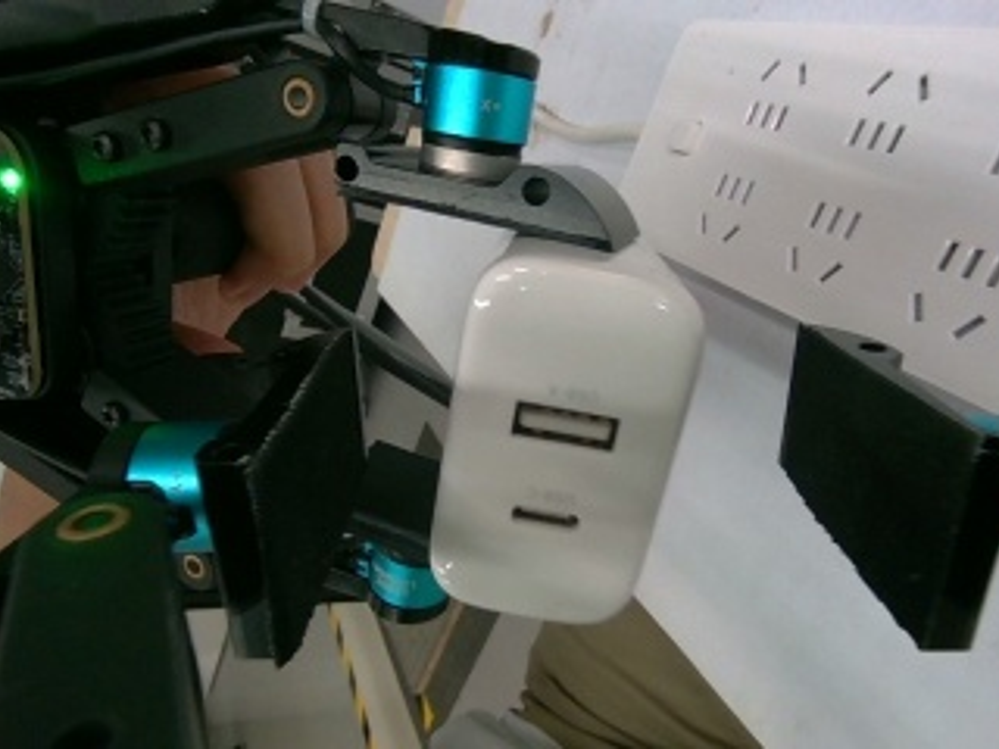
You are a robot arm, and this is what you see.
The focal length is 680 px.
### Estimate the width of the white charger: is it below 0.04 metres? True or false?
True

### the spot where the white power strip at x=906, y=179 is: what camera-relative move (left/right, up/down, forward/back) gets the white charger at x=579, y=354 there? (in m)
Right by 0.101 metres / up by 0.051 metres / forward by 0.116 metres

